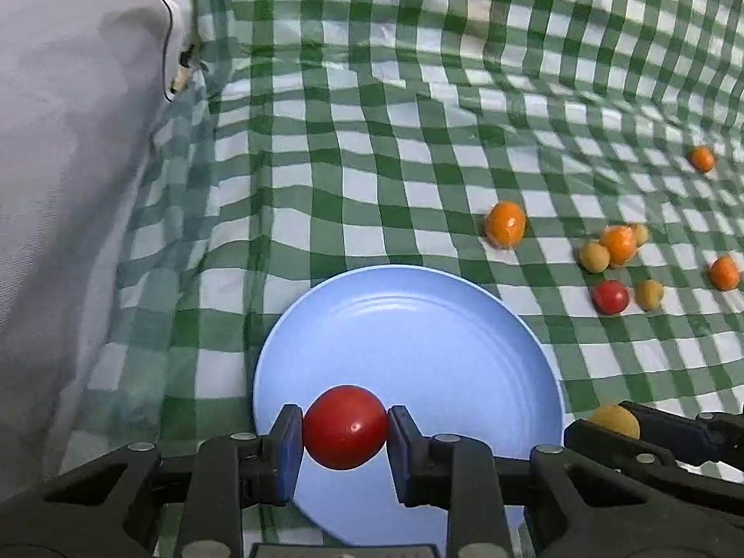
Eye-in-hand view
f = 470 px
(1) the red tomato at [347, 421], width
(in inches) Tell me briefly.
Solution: Looks like 1.0 in.
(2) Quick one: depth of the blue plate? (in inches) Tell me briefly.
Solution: Its depth is about 12.6 in.
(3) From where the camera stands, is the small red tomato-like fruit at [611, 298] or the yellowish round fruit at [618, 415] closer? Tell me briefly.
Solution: The yellowish round fruit is closest.
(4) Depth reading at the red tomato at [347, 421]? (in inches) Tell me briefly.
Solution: Roughly 5.3 in from the viewpoint.
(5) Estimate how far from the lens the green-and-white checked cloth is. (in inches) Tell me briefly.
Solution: It's roughly 20.9 in from the lens.
